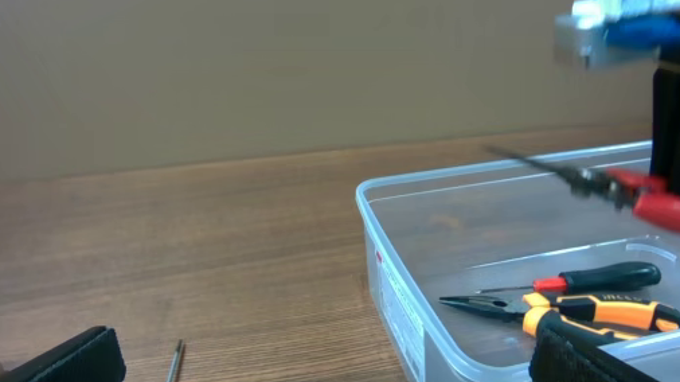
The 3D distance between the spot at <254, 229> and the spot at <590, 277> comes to 12.1 inches.
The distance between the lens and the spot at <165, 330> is 13.1 inches.
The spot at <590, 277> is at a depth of 13.7 inches.
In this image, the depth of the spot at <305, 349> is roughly 12.4 inches.
